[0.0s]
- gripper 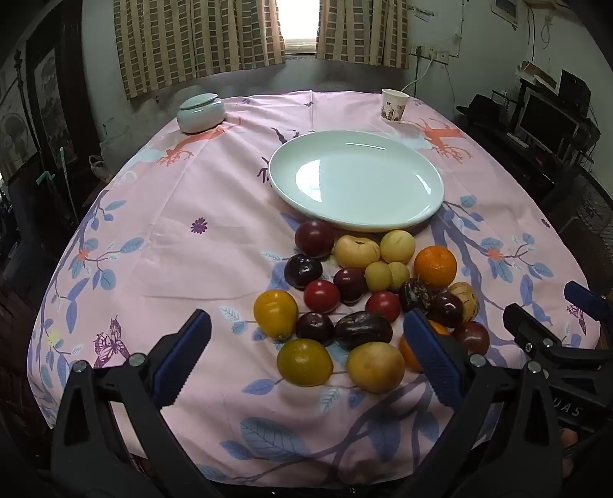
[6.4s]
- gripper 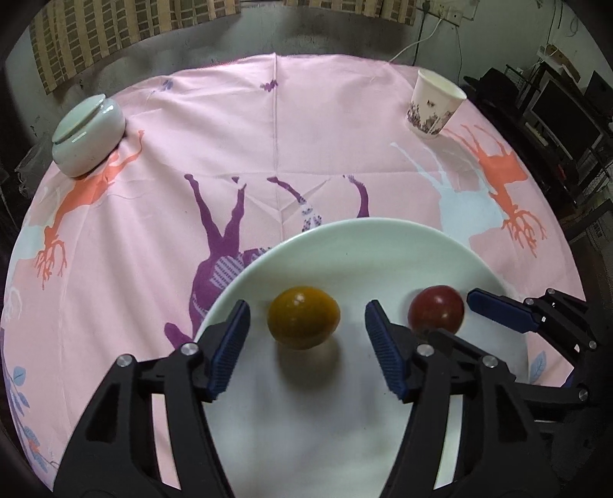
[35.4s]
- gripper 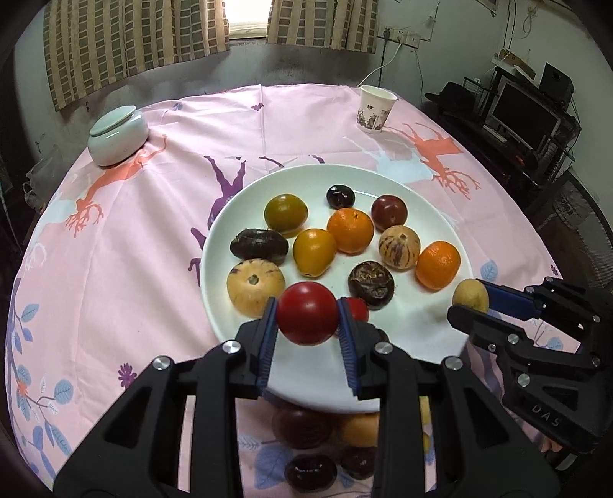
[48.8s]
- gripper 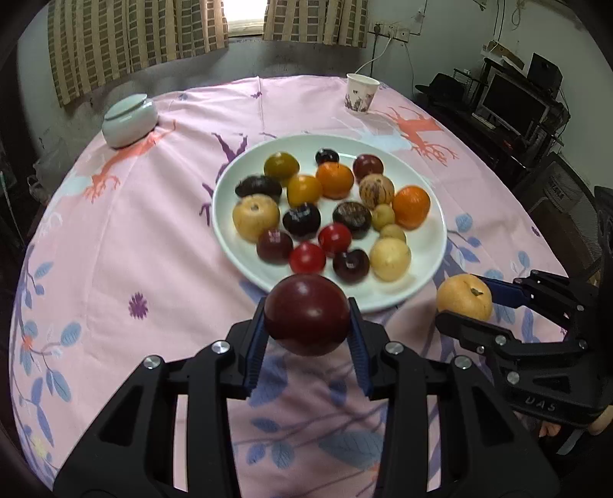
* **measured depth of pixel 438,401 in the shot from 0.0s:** 12.7 cm
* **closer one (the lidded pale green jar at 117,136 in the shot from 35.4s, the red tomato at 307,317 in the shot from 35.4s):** the red tomato
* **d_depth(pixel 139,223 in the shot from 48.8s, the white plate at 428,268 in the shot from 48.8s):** 4.1 cm
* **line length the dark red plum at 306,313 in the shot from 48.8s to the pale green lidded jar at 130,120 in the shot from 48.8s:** 50.8 cm
